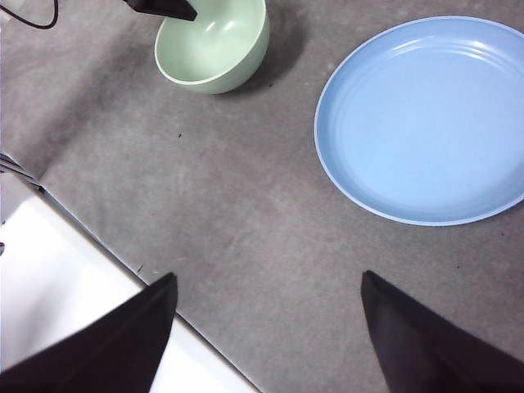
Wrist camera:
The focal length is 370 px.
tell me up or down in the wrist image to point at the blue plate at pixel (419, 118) Up
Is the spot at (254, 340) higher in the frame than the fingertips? No
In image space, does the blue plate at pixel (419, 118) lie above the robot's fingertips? Yes
